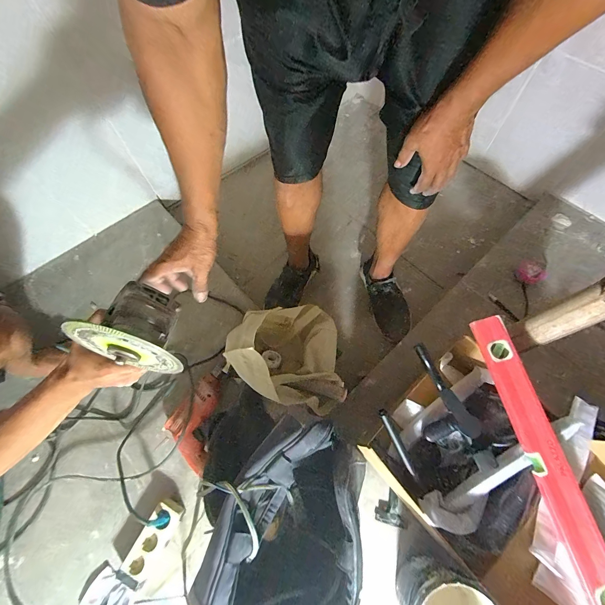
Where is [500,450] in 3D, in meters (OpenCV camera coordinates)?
(0.416, 0.311, 0.640)

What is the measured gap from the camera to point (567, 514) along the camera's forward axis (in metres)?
0.574

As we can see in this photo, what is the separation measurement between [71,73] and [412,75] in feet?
2.728

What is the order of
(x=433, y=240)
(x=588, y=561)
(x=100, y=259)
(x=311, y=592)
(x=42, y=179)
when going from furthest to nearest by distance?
(x=433, y=240) → (x=100, y=259) → (x=42, y=179) → (x=588, y=561) → (x=311, y=592)

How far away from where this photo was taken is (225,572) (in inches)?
17.77

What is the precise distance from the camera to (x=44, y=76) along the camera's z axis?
72.4 cm

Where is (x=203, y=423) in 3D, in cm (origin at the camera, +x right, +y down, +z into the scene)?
(-23.9, 29.1, 73.5)

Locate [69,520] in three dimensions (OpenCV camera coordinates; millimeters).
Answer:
(-545, 510, 711)

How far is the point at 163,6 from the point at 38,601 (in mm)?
1070

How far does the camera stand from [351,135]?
1.354 meters

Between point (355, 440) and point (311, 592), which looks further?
point (355, 440)

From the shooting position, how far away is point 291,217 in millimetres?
788

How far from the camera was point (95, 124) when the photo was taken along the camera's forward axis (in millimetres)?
843

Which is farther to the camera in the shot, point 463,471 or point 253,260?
point 253,260

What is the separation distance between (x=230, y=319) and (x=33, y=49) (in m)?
0.769

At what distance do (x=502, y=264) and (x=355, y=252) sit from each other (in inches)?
18.03

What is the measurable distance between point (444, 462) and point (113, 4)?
135.9cm

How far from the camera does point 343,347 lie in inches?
37.60

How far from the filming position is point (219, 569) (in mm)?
450

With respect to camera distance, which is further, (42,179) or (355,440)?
(42,179)

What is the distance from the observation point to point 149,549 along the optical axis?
660 millimetres

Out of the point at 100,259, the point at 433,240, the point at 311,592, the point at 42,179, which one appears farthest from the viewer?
the point at 433,240

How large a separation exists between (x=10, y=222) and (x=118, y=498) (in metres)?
0.777
